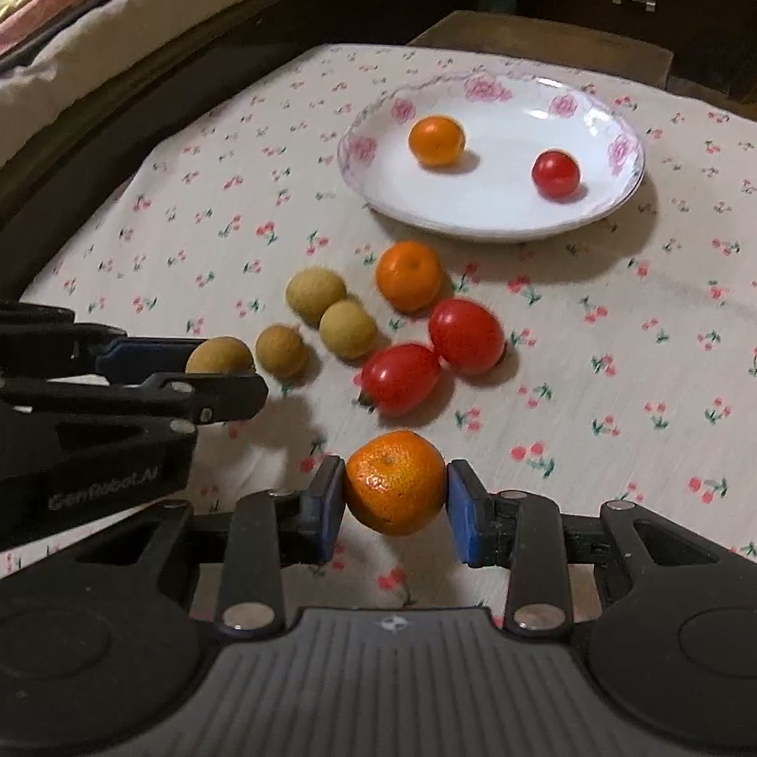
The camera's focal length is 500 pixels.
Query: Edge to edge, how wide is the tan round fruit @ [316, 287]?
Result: ~2.8 cm
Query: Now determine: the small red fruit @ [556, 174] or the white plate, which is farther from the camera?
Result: the white plate
